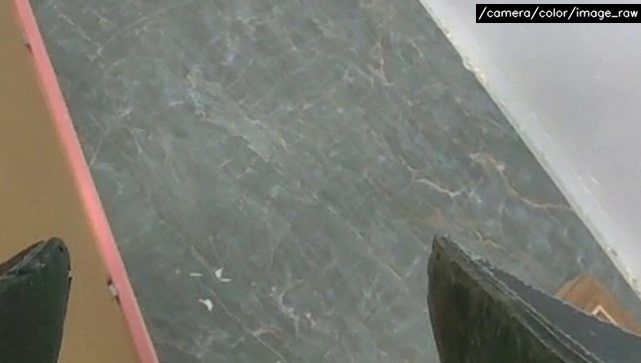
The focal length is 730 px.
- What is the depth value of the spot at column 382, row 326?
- The camera is separated from the spot at column 382, row 326 by 552 mm.
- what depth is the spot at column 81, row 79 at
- In this image, the depth of the spot at column 81, row 79 is roughly 544 mm.
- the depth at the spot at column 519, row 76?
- The image puts the spot at column 519, row 76 at a depth of 703 mm.
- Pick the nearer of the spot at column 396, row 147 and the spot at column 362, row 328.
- Of the spot at column 362, row 328 and the spot at column 396, row 147, the one nearer the lens is the spot at column 362, row 328.
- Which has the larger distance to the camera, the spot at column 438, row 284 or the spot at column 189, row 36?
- Of the spot at column 438, row 284 and the spot at column 189, row 36, the more distant from the viewpoint is the spot at column 189, row 36.
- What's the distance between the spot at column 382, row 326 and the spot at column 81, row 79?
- The spot at column 382, row 326 and the spot at column 81, row 79 are 296 mm apart.
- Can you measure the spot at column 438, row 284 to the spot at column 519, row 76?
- As the crow flies, the spot at column 438, row 284 to the spot at column 519, row 76 is 594 mm.
